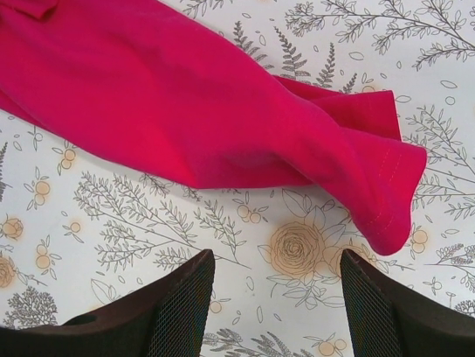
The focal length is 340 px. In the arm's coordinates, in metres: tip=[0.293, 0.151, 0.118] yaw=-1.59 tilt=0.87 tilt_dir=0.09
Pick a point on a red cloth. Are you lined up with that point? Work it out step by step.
Red cloth: at (127, 78)
Going straight down, the gripper lands at: (297, 238)
Gap right in the image ~ -0.121 m
Gap up in the image ~ 0.117 m
Image right, in the arm's axes = (cos(yaw), sin(yaw)) = (cos(-1.59), sin(-1.59)) = (-0.019, -1.000)
Image up, in the arm's axes = (-sin(yaw), cos(yaw)) = (1.000, -0.019)
Move = gap right * image right + gap up * image up = -0.121 * (-0.019, -1.000) + 0.117 * (1.000, -0.019) = (0.119, 0.119) m
New position = tip + move = (0.293, 0.151) + (0.119, 0.119) = (0.412, 0.270) m
Length of the move = sqrt(0.119**2 + 0.119**2) = 0.168 m
Lined up (within 0.02 m)? 0.168 >= 0.02, so no
